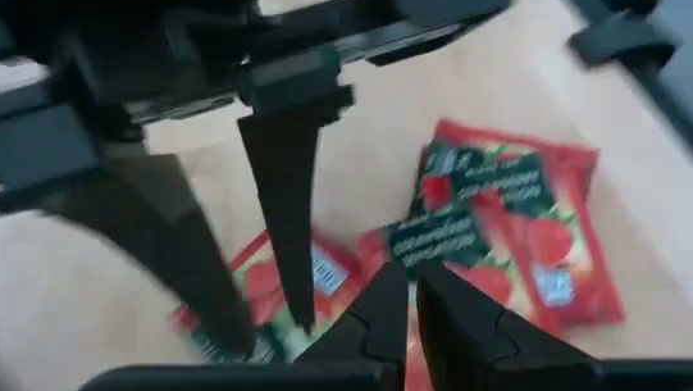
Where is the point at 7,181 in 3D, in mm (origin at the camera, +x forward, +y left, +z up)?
(91, 71, 3)

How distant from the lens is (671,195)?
0.18m

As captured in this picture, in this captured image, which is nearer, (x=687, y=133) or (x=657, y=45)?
(x=687, y=133)

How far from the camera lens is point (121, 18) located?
3.71 inches

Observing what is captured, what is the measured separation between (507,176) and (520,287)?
1.86 inches

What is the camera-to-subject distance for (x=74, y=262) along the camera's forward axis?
0.20m

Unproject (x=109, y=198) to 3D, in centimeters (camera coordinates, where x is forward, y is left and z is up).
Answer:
(10.2, 5.7, -0.1)

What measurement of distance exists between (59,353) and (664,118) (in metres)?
0.30

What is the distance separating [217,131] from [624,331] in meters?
0.21

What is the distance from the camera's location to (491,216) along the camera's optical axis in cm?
16.6

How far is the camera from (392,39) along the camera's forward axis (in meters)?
0.11

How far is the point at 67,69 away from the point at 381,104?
15.7 centimetres

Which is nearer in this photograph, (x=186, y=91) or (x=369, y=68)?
(x=186, y=91)

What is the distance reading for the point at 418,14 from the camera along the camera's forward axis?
3.55 inches

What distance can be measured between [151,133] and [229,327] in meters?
0.16

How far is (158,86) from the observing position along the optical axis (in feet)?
0.32

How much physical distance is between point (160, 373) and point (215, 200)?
0.591ft

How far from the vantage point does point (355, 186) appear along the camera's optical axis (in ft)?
0.66

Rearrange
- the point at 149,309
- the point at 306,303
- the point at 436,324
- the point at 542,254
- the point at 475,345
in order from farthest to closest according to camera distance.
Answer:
the point at 149,309, the point at 542,254, the point at 306,303, the point at 436,324, the point at 475,345

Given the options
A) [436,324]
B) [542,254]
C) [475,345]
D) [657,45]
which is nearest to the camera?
[475,345]

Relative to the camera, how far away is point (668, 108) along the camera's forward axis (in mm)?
200

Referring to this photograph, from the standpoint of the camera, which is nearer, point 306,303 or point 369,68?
point 306,303

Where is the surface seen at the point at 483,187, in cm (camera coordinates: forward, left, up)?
(17.2, -5.8, 0.3)
